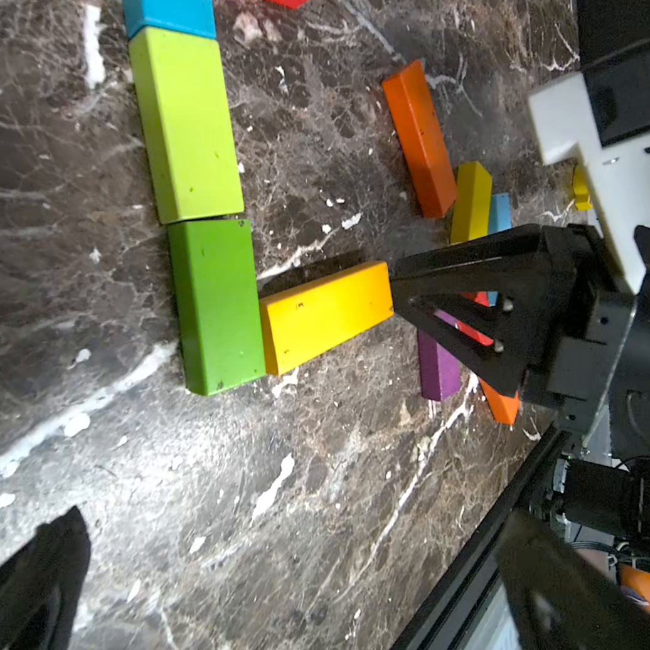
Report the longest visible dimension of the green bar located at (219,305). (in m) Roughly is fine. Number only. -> 0.06
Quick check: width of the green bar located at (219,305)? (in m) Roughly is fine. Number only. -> 0.03
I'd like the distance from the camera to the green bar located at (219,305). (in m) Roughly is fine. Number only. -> 0.16
